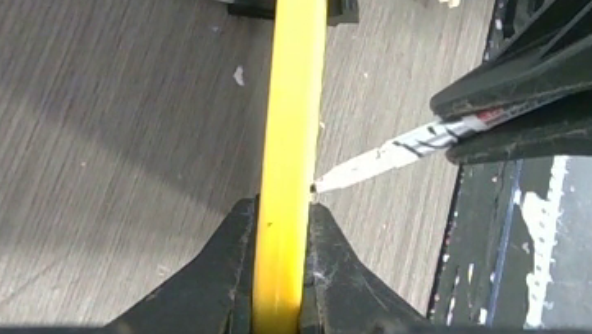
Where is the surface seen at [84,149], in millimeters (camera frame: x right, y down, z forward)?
(-91, -8, 304)

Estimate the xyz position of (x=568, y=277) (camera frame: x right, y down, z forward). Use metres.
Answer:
(0.220, 0.089, 0.579)

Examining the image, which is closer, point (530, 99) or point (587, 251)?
point (530, 99)

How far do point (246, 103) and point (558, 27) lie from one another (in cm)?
16.3

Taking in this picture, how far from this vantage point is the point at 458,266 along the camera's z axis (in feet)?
1.584

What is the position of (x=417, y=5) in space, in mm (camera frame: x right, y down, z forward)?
(81, -108, 468)

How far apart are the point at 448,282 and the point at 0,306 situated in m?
0.293

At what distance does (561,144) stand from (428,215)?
0.244 m

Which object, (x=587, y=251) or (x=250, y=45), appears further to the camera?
(x=587, y=251)

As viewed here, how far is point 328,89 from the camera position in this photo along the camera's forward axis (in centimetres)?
40.7

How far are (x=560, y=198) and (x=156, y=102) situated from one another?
377 millimetres

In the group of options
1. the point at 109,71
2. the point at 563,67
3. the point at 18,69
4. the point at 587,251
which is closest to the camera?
the point at 563,67

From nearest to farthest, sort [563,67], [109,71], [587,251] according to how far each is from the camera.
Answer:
[563,67] < [109,71] < [587,251]

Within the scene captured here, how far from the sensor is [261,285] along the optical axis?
10.2 cm

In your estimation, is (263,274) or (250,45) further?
(250,45)

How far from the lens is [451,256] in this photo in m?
0.480

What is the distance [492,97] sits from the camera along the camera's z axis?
22.8 cm

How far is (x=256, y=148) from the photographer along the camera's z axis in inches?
14.55

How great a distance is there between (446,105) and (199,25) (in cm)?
15.4

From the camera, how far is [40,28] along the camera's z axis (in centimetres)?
29.2

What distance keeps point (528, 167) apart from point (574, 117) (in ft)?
1.101

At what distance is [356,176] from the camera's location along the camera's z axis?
25.4 centimetres

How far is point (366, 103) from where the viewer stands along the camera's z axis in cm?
42.9
